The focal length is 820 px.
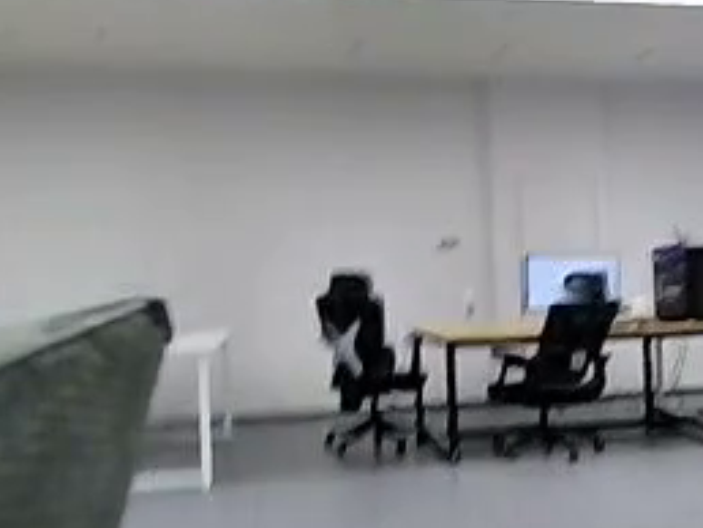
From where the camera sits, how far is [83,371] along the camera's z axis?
0.079 m

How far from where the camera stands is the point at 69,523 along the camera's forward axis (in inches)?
2.99

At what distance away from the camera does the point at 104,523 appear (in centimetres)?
8.3

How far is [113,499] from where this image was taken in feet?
0.276
